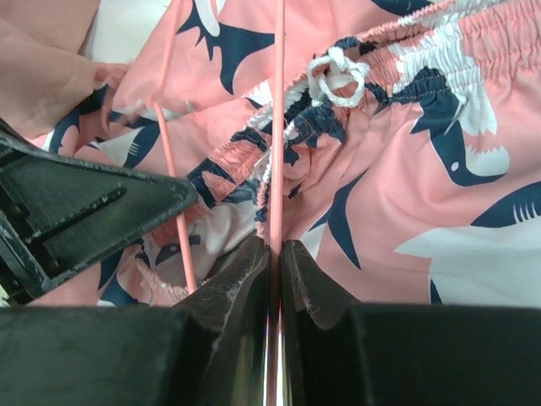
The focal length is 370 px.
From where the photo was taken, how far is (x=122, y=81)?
0.276 metres

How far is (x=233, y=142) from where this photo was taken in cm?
22.6

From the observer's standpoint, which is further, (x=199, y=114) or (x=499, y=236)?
(x=199, y=114)

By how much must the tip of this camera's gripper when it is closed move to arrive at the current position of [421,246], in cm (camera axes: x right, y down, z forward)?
(6.3, 0.1, 0.6)

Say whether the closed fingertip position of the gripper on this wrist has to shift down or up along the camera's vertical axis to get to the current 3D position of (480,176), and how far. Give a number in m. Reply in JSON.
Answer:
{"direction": "up", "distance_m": 0.029}

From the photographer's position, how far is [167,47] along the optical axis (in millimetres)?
267

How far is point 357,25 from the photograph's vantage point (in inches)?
8.55

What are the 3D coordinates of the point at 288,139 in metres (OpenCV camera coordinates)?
(0.010, -0.035, 0.200)

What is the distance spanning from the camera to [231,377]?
0.061 meters

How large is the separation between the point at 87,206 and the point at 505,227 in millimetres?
190

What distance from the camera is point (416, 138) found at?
0.523 feet

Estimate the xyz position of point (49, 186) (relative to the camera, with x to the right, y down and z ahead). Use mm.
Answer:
(-105, -8, 175)

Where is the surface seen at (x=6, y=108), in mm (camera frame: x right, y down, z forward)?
(-190, -68, 265)

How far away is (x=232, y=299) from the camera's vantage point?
8.4 centimetres

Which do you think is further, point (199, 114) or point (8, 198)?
point (199, 114)

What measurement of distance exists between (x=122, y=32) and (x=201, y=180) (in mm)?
177

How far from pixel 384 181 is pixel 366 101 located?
5.5cm

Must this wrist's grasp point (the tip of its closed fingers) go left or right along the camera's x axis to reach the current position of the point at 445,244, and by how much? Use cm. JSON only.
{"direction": "right", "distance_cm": 7.2}

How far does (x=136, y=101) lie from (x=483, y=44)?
0.221m

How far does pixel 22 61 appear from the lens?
243 mm

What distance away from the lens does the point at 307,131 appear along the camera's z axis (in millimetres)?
202

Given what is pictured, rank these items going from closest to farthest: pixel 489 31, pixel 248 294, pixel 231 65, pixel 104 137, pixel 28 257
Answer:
pixel 248 294 → pixel 489 31 → pixel 28 257 → pixel 231 65 → pixel 104 137

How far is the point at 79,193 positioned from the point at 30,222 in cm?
2.5

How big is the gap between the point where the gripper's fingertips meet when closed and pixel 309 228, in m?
0.080

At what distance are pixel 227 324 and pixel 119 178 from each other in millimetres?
145

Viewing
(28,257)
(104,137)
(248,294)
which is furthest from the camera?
(104,137)

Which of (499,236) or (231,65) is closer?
(499,236)
